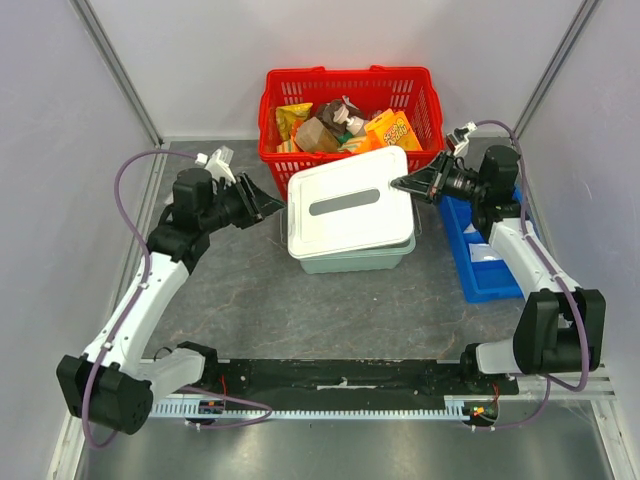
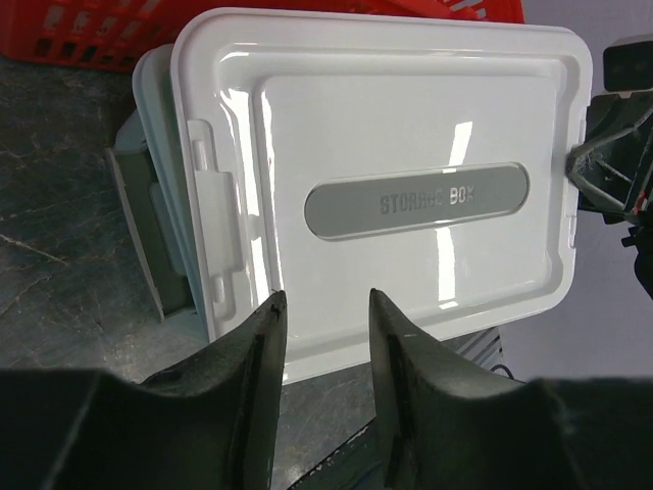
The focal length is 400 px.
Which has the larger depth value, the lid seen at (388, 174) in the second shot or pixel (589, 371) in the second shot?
lid seen at (388, 174) in the second shot
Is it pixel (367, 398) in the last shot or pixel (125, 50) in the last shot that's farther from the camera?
pixel (367, 398) in the last shot
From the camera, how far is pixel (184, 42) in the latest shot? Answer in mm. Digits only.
192
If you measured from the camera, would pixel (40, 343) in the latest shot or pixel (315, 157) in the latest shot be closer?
pixel (315, 157) in the latest shot
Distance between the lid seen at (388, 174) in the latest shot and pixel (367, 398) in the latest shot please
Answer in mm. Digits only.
394
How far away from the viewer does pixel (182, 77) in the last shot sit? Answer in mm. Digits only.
194
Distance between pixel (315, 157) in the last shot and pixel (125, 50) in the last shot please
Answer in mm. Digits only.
192
